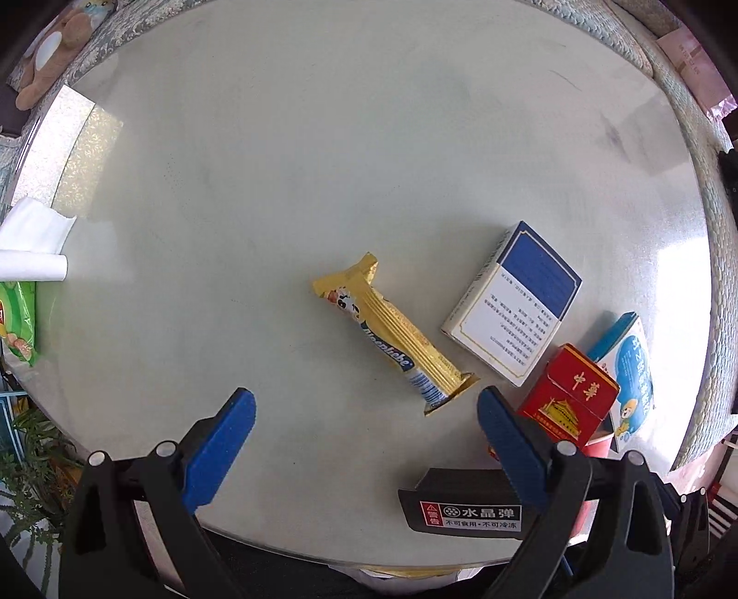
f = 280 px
**Question:** does the point at (x=276, y=394) exceed 400mm in distance from the camera
**Answer:** Nope

**Question:** How far does the point at (x=206, y=389) sit from the point at (x=276, y=394)? Tell me briefly.
**Answer:** Approximately 59mm.

**Question:** Along the viewing direction, how far away is the point at (x=324, y=290)? Tell me briefly.
**Answer:** Looks like 160mm.

**Question:** how far between the point at (x=140, y=408) and the point at (x=324, y=290)
Tell me briefly.
**Answer:** Just about 214mm.

**Question:** depth from camera for the point at (x=314, y=73)
Tell me briefly.
**Answer:** Estimated at 170mm.

**Question:** Give me the range from the camera to the point at (x=140, y=408). Tell me briefly.
**Answer:** About 189mm.

